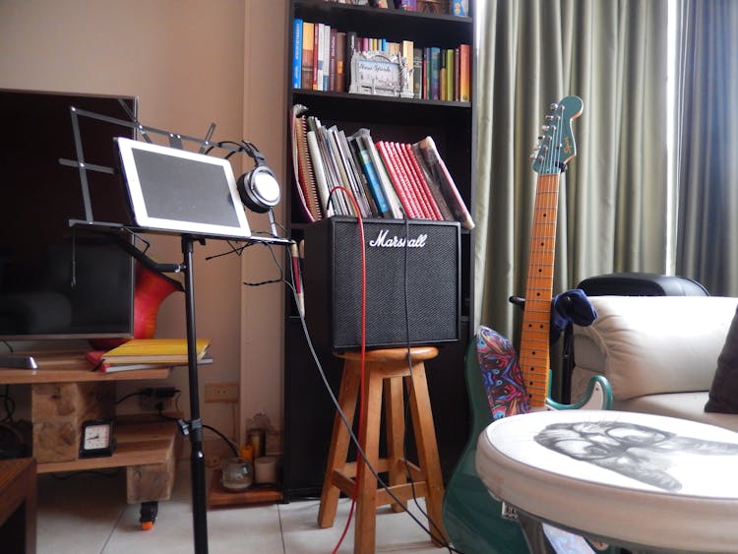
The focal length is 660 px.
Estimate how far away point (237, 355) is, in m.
2.261
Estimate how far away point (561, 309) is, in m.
1.614
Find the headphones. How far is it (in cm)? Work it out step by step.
Pixel: (258, 183)
Edge pixels: (247, 141), (264, 213)
Apparent span = √((264 - 247)² + (213 - 141)²) = 74 px
True span ≈ 15.7 cm
Depth = focal length · true span / apparent span = 660 · 15.7 / 74 = 140.0 cm
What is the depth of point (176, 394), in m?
2.214
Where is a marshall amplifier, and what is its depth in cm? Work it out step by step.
Pixel: (390, 281)
Edge pixels: (305, 283), (459, 281)
Apparent span = √((459 - 305)² + (283 - 281)²) = 154 px
True span ≈ 38.5 cm
Depth = focal length · true span / apparent span = 660 · 38.5 / 154 = 165.0 cm
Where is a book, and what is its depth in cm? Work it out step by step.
Pixel: (129, 366)
Edge pixels: (85, 358), (211, 363)
Apparent span = √((211 - 85)² + (363 - 358)²) = 126 px
True span ≈ 34.6 cm
Depth = focal length · true span / apparent span = 660 · 34.6 / 126 = 181.2 cm
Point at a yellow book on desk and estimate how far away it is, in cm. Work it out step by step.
Pixel: (154, 351)
Edge pixels: (102, 356), (207, 347)
Apparent span = √((207 - 102)² + (356 - 347)²) = 105 px
True span ≈ 28.8 cm
Depth = focal length · true span / apparent span = 660 · 28.8 / 105 = 181.0 cm
